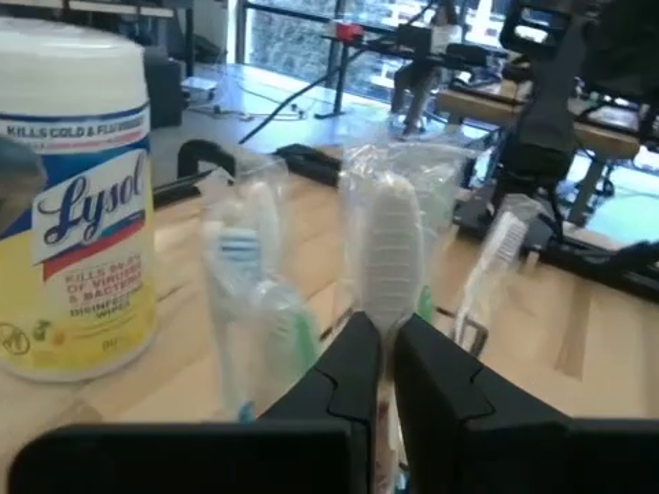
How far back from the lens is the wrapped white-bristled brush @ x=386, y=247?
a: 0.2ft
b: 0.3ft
b
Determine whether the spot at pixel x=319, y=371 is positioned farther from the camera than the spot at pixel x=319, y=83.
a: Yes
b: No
b
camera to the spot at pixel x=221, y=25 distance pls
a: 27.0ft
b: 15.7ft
b
